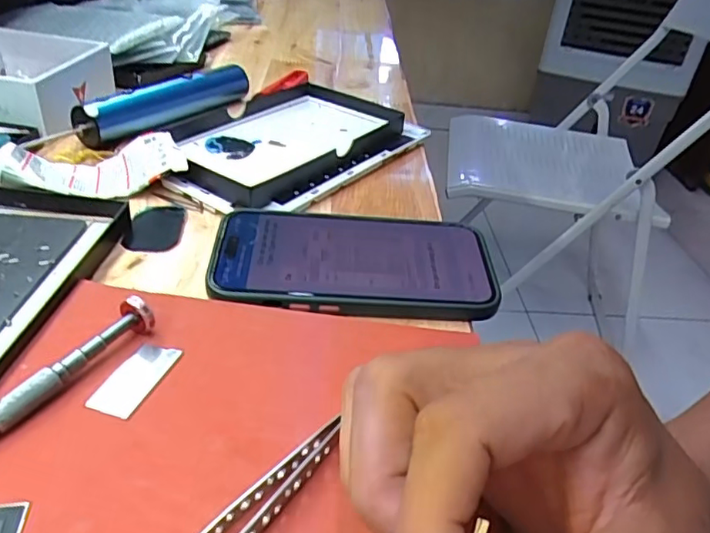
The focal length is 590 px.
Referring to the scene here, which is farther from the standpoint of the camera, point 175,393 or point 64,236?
point 64,236

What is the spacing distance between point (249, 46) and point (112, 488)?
1.719 feet

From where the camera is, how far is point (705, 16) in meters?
1.062

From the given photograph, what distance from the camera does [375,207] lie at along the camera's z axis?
386 mm

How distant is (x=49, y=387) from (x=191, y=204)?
16.6cm

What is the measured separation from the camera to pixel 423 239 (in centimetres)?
33.1

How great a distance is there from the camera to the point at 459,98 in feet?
7.661

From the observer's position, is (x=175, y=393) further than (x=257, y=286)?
No

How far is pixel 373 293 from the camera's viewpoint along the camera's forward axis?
0.294 metres

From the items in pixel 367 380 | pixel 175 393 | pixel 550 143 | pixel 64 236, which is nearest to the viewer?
pixel 367 380

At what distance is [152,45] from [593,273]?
1321 mm

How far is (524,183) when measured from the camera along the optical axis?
125.9cm

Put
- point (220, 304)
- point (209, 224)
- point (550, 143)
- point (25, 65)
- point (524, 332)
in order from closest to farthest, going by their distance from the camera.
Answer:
point (220, 304) < point (209, 224) < point (25, 65) < point (550, 143) < point (524, 332)

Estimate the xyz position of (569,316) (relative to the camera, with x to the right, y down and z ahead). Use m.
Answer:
(0.533, 0.125, 1.462)

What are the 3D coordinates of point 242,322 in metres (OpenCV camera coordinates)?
(-0.052, 0.026, 0.275)

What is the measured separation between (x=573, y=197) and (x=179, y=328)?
3.871 ft

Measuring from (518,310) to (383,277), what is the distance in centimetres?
115.6

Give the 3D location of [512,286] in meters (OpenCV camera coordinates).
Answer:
(0.302, 0.038, 1.129)

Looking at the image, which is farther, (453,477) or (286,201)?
(286,201)

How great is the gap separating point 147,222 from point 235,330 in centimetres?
12.3

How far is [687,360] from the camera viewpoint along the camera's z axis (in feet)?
4.261

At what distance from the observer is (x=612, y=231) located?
143.6 cm

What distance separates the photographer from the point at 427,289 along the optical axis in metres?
0.300
